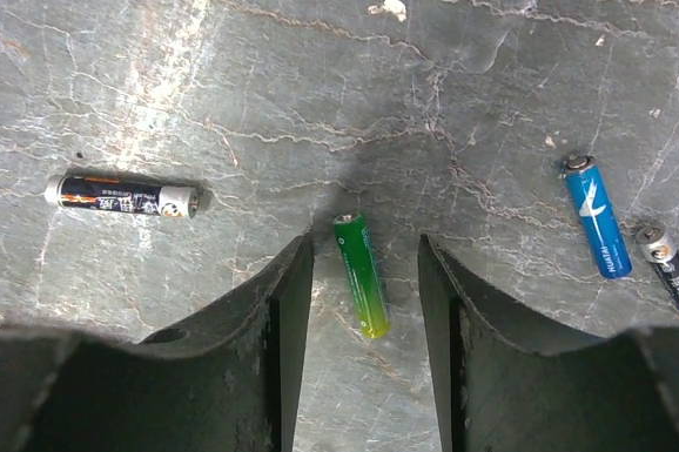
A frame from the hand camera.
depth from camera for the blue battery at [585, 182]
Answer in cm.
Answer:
14.1 cm, roughly.
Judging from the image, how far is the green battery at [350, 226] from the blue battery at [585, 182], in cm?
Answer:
Looks like 7.4 cm.
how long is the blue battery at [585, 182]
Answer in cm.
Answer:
Probably 4.3 cm.
